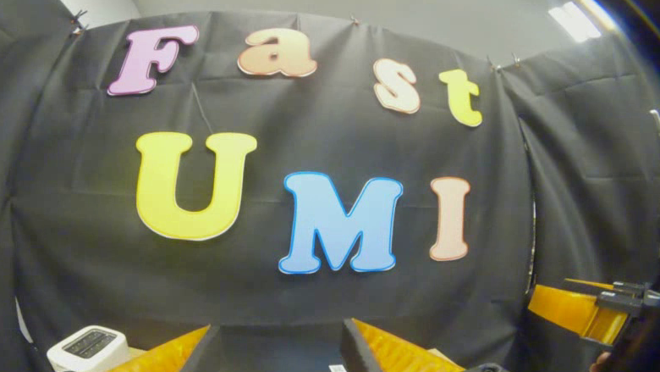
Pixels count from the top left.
**Question:** What depth does the camera see the point at x=255, y=114 at? (Unit: mm) Number only.
**Answer:** 612

**Question:** If I'm looking through this camera, how far away is the point at x=409, y=97? (Unit: mm) Number only.
**Answer:** 727

**Question:** Quick one: depth of the point at x=230, y=197? (Unit: mm) Number only.
**Answer:** 581

**Question:** How far is the point at x=115, y=270 from me, looking through this camera? (Unit: mm) Number only.
**Answer:** 498

**Question:** What's the straight distance from the point at x=84, y=258 over to the point at x=255, y=114? (Unit: mm) Number only.
**Answer:** 638

